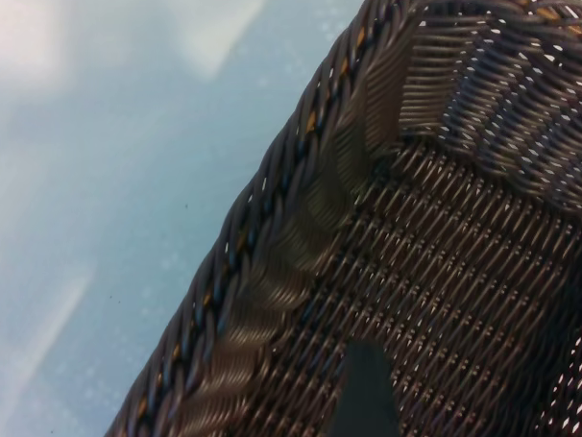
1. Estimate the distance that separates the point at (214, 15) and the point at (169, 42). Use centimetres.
The distance is about 2.5 centimetres.
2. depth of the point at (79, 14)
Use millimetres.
Maybe 238 millimetres.
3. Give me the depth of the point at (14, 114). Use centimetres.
Around 23.3 centimetres.
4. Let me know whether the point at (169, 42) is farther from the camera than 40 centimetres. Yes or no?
No.
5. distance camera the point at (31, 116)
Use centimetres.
Approximately 23.3 centimetres.
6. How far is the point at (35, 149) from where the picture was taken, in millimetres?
Roughly 234 millimetres from the viewpoint.
